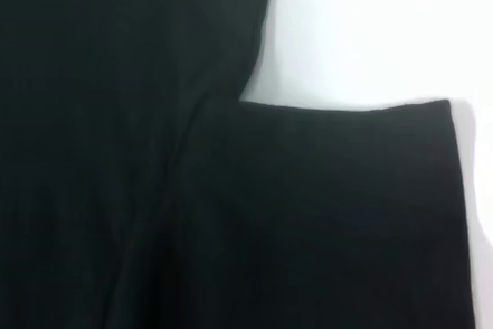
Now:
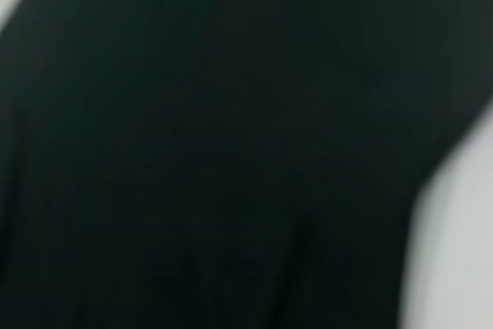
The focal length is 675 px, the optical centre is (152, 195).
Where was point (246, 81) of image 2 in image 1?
out of view
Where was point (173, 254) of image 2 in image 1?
out of view
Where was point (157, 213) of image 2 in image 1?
out of view
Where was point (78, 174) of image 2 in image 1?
out of view
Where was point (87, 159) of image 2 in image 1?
out of view
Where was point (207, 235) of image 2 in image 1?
out of view
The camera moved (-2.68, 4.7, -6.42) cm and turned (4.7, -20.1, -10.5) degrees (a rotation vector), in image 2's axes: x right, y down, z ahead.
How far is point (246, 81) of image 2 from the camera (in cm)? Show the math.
In image 1: out of view, so can't triangulate
Depth ≈ 40.3 cm
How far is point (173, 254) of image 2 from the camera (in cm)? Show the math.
In image 1: out of view, so can't triangulate
Depth ≈ 36.8 cm
